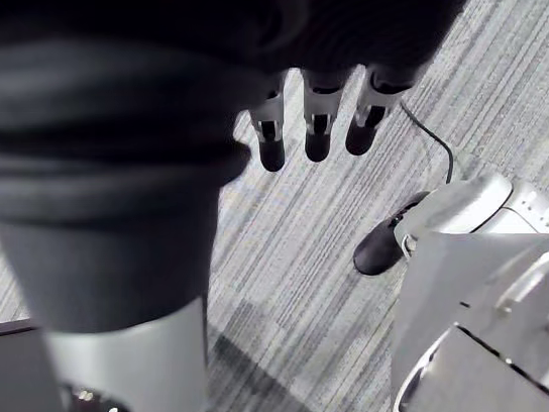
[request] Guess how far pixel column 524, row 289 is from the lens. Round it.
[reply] About 12 centimeters.
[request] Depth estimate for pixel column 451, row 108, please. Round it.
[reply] About 58 centimeters.
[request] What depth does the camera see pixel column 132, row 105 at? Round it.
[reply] About 5 centimeters.
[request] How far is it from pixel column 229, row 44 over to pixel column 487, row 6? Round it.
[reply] About 76 centimeters.
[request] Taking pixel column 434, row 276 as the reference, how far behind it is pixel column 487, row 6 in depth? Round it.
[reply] About 39 centimeters.
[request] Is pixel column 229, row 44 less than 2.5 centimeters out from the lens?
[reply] No.
